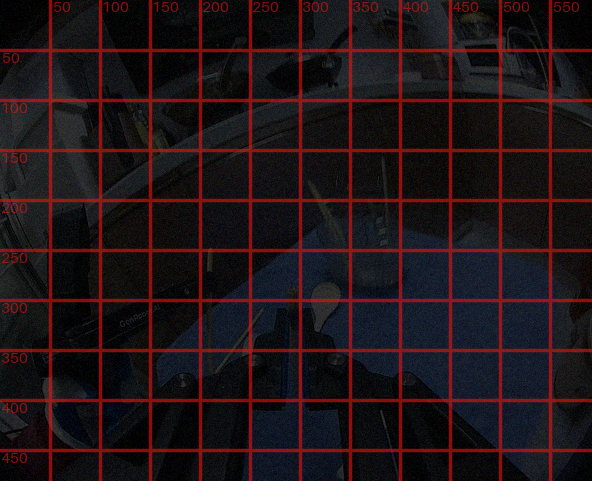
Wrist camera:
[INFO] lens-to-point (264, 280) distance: 50.0 cm.
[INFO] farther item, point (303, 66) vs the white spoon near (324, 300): Point (303, 66).
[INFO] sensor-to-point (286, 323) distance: 11.3 cm.
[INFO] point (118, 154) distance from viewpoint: 39.0 cm.
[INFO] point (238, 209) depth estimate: 53.7 cm.
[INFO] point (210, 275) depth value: 20.7 cm.
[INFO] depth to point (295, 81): 67.4 cm.
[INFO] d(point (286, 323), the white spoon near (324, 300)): 27.2 cm.
